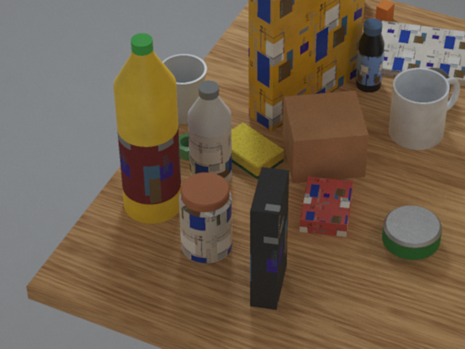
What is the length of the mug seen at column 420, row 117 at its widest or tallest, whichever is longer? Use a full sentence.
The longest measurement of the mug seen at column 420, row 117 is around 0.13 meters.
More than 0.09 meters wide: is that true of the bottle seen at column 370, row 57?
No
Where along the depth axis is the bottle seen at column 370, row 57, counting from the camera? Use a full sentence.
From the viewpoint of this photo, the bottle seen at column 370, row 57 is 2.19 meters away.
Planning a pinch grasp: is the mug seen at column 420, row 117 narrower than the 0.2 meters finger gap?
Yes
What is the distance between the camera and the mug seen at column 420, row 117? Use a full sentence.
From where the picture was taken, the mug seen at column 420, row 117 is about 2.09 meters away.
